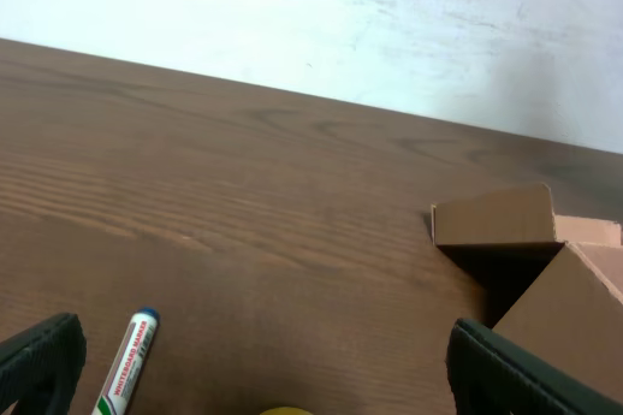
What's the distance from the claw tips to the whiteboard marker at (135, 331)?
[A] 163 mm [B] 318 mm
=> A
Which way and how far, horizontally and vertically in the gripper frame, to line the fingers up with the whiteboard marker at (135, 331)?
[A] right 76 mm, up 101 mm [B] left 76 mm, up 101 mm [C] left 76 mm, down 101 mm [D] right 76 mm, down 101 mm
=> C
